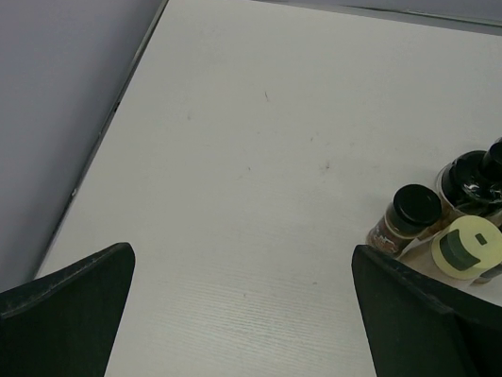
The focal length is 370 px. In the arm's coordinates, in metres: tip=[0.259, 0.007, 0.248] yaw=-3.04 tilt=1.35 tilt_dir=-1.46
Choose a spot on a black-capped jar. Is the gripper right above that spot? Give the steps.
Black-capped jar: at (414, 210)
Going straight down, the gripper lands at: (254, 335)
Gap right in the image ~ 0.136 m
Gap up in the image ~ 0.087 m
Image right, in the arm's axes = (cos(yaw), sin(yaw)) = (cos(-3.04), sin(-3.04)) = (-0.995, -0.101)
Image up, in the arm's axes = (-sin(yaw), cos(yaw)) = (0.101, -0.995)
Move = gap right * image right + gap up * image up = 0.136 * (-0.995, -0.101) + 0.087 * (0.101, -0.995) = (-0.127, -0.100) m
Goal = tip + move = (0.259, 0.007) + (-0.127, -0.100) = (0.132, -0.093) m
Length of the move = sqrt((-0.127)**2 + (-0.100)**2) = 0.162 m
Lined up (within 0.02 m)? 0.162 >= 0.02, so no
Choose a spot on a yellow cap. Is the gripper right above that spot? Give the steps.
Yellow cap: at (469, 248)
Going straight down, the gripper lands at: (254, 335)
Gap right in the image ~ 0.173 m
Gap up in the image ~ 0.052 m
Image right, in the arm's axes = (cos(yaw), sin(yaw)) = (cos(-3.04), sin(-3.04)) = (-0.995, -0.101)
Image up, in the arm's axes = (-sin(yaw), cos(yaw)) = (0.101, -0.995)
Move = gap right * image right + gap up * image up = 0.173 * (-0.995, -0.101) + 0.052 * (0.101, -0.995) = (-0.167, -0.069) m
Goal = tip + move = (0.259, 0.007) + (-0.167, -0.069) = (0.092, -0.062) m
Length of the move = sqrt((-0.167)**2 + (-0.069)**2) = 0.181 m
Lined up (within 0.02 m)? 0.181 >= 0.02, so no
